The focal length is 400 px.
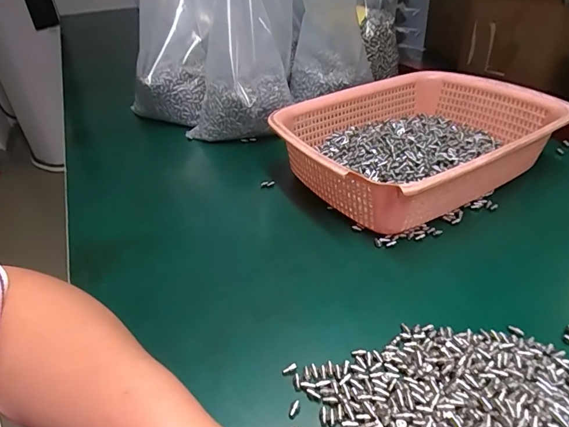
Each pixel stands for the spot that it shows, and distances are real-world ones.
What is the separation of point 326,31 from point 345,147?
193 millimetres

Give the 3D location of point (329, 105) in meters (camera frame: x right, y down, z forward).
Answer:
(0.056, -0.134, 0.497)

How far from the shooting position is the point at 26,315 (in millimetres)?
238

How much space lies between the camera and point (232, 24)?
0.492 m

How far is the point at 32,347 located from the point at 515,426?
10.93 inches

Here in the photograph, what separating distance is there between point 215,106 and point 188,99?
79 millimetres

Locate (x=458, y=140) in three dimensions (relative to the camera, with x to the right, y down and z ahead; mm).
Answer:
(207, -87, 483)

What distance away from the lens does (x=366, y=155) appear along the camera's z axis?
46.2 centimetres

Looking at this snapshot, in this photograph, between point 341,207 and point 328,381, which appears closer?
point 328,381

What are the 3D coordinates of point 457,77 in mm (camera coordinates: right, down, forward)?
(227, -180, 537)

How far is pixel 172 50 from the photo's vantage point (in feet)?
1.863

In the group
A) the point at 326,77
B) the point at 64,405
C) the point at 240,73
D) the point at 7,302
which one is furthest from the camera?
the point at 326,77

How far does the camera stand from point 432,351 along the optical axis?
0.276 metres

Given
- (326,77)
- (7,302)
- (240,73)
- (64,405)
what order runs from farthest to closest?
(326,77)
(240,73)
(7,302)
(64,405)

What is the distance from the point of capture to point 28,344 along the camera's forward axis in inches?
8.82

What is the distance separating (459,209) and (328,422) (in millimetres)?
266

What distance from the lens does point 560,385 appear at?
25.6 centimetres

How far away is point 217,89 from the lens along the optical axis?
519mm

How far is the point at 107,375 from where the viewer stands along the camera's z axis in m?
0.202

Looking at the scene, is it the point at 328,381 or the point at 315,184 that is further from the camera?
the point at 315,184

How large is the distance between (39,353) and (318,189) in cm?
29.0

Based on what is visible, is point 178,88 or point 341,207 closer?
point 341,207

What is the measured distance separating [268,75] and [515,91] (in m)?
0.301
